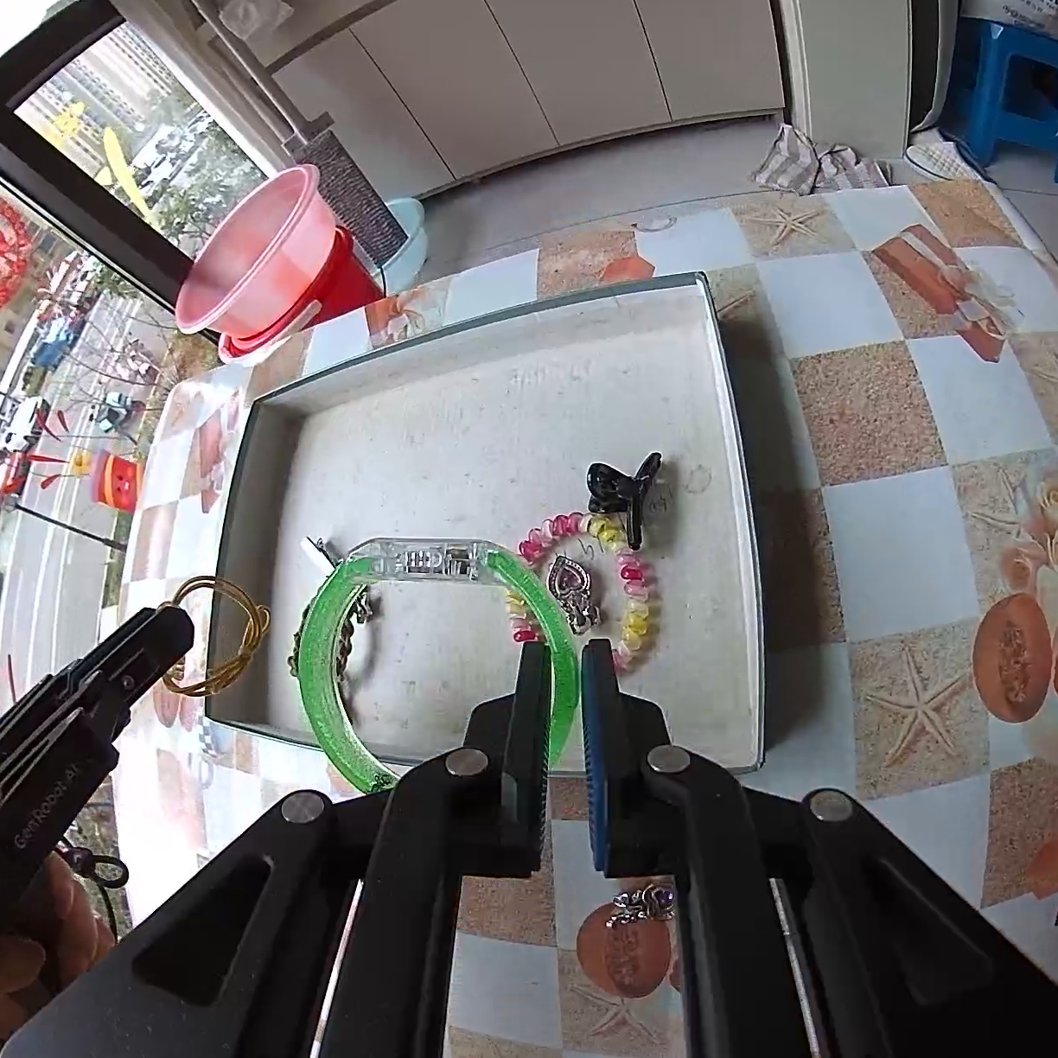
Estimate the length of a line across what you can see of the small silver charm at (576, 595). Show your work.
Real size ≈ 3.4 cm
Opposite edges: (554, 557), (594, 625)
Size in pixels = √((594 − 554)² + (625 − 557)²) = 79 px
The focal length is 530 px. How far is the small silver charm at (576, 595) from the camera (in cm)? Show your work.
Depth = focal length × real size ÷ size in pixels = 530 × 3.4 ÷ 79 = 22.8 cm
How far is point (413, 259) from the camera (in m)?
1.16
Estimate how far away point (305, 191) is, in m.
0.70
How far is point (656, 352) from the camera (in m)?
0.25
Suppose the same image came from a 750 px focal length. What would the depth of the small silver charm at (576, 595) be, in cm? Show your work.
Depth = focal length × real size ÷ size in pixels = 750 × 3.4 ÷ 79 = 32.3 cm
